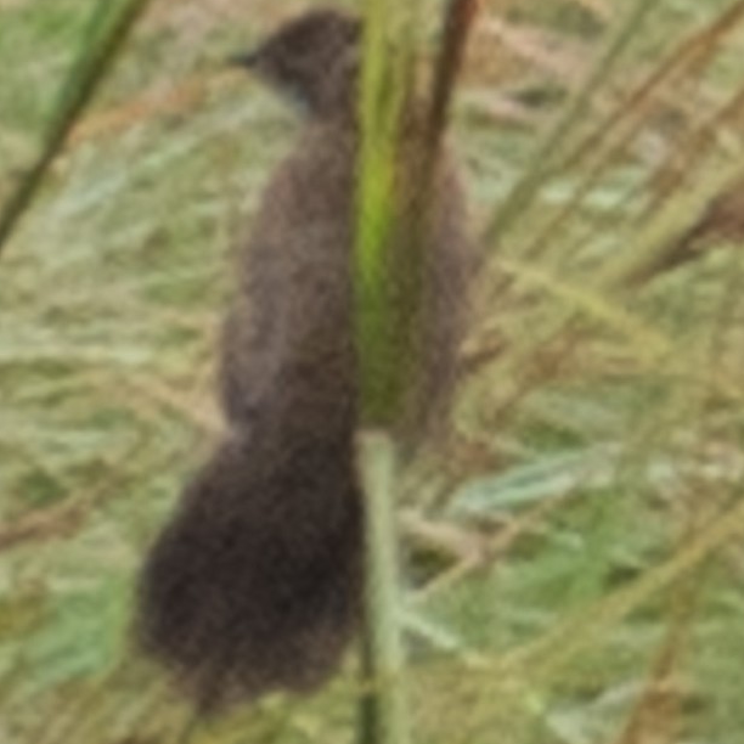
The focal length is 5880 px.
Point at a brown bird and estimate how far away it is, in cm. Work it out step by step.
Pixel: (294, 405)
Opposite edges: (236, 703), (359, 26)
Span in the image = √((359 - 236)² + (703 - 26)²) = 688 px
True span ≈ 14.5 cm
Distance = focal length × true span / span in the image = 5880 × 14.5 / 688 = 123.9 cm
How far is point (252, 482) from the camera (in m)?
1.216
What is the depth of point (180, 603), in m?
1.264
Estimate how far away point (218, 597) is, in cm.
124.7
